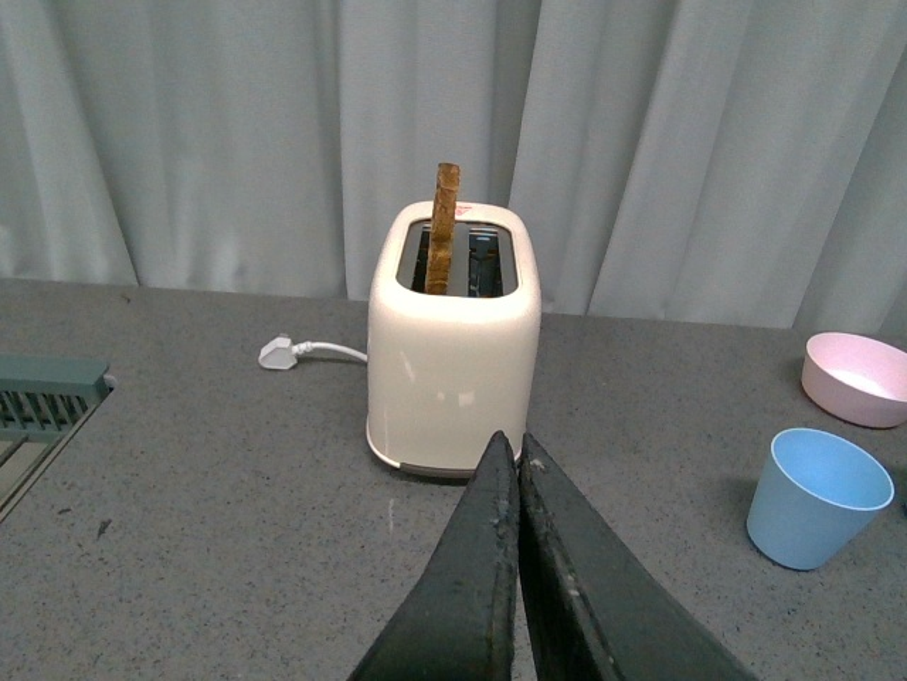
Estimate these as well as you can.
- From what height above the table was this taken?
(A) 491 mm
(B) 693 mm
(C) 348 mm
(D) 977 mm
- C
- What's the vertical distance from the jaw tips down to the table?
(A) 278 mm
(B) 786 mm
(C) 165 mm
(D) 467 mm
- A
